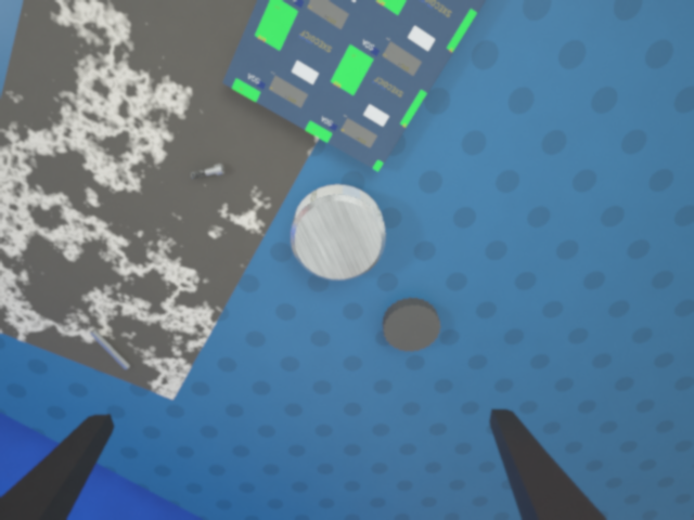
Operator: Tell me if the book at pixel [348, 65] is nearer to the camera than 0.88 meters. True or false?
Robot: true
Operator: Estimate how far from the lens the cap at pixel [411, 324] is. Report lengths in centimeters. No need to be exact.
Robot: 47 centimeters
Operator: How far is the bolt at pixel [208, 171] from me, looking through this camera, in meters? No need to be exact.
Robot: 0.40 meters
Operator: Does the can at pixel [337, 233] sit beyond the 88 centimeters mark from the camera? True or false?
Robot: false
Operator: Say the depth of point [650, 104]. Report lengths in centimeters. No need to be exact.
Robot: 39 centimeters
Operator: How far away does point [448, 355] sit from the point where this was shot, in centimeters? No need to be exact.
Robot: 51 centimeters
